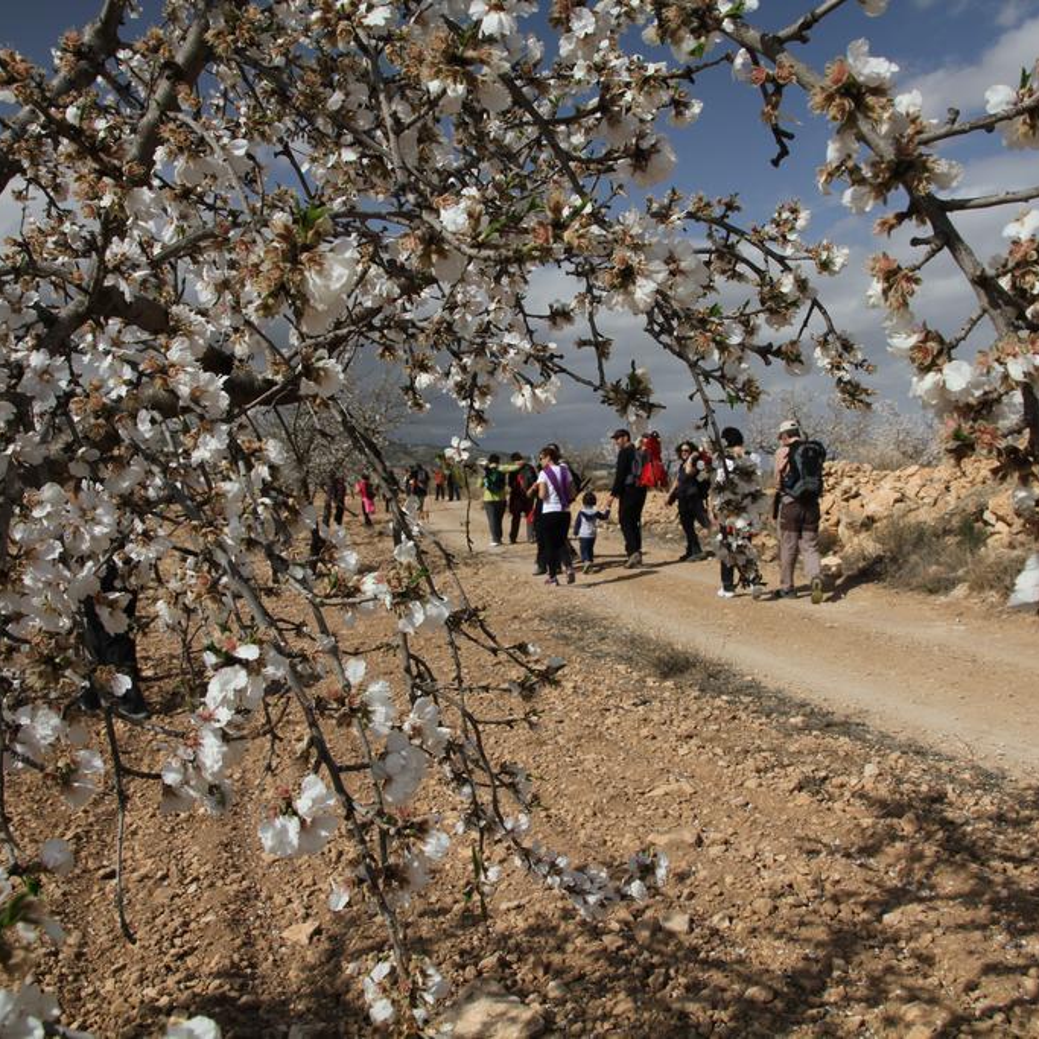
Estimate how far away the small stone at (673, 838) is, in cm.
414.8
